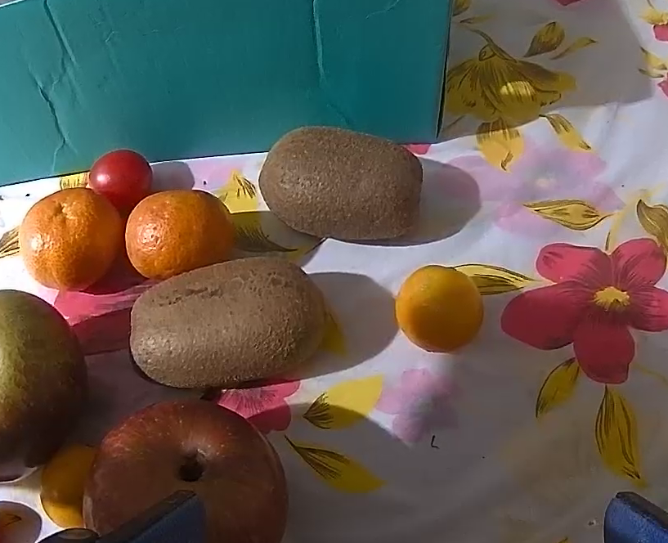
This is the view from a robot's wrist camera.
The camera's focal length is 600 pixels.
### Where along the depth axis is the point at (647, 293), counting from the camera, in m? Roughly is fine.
around 0.24 meters

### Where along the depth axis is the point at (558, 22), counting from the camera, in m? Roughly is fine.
around 0.33 meters

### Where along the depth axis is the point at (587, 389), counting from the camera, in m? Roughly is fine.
around 0.22 meters

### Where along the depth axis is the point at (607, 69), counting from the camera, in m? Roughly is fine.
around 0.31 meters

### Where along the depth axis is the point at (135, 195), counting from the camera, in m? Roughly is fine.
around 0.26 meters

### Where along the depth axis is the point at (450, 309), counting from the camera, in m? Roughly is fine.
around 0.21 meters

